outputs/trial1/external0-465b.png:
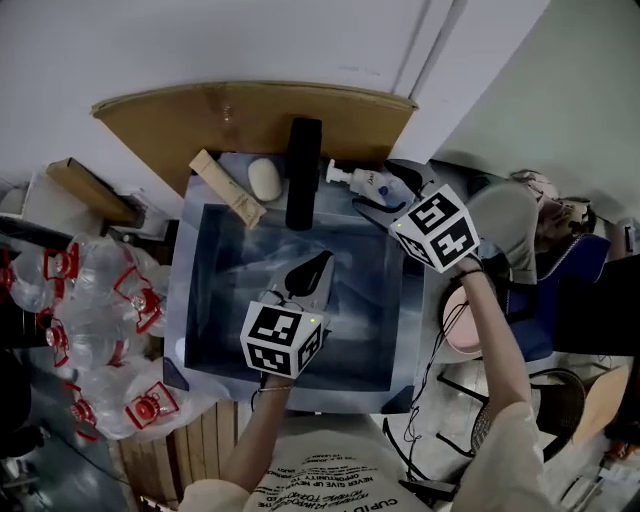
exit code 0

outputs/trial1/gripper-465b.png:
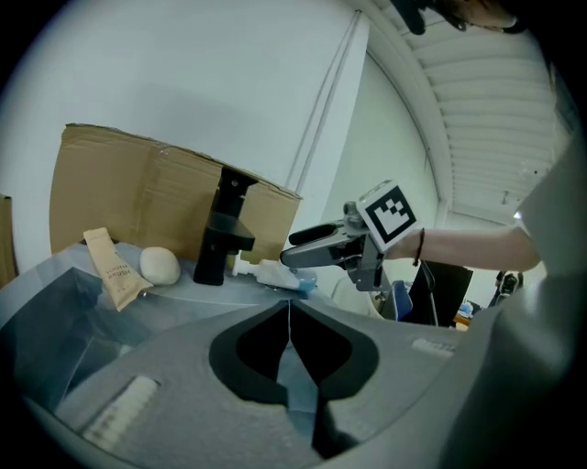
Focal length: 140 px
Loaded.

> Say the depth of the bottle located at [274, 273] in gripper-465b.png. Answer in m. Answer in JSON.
{"value_m": 0.246}
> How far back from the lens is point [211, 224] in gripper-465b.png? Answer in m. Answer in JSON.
{"value_m": 0.097}
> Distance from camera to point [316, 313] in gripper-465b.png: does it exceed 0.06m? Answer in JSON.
{"value": true}
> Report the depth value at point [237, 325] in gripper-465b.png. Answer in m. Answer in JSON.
{"value_m": 0.065}
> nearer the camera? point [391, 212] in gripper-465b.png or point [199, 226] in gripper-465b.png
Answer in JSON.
{"value": "point [391, 212] in gripper-465b.png"}
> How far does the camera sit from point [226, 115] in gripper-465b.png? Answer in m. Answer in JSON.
{"value_m": 0.233}
